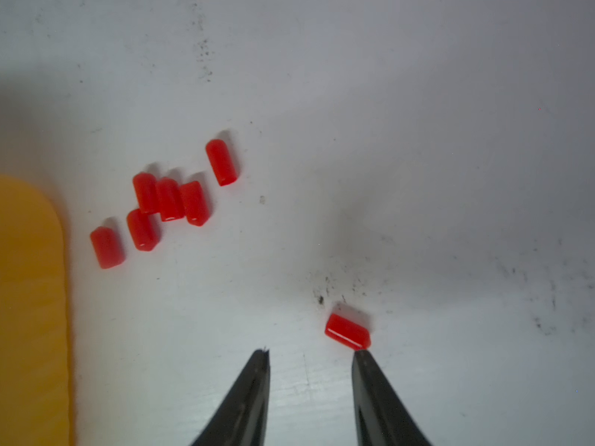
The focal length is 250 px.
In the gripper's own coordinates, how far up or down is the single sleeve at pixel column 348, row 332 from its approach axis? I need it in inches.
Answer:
down 0.8 inches
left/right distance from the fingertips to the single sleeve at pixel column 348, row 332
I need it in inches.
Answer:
right 0.9 inches
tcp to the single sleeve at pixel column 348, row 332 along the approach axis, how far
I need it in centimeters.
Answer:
3.3 centimeters
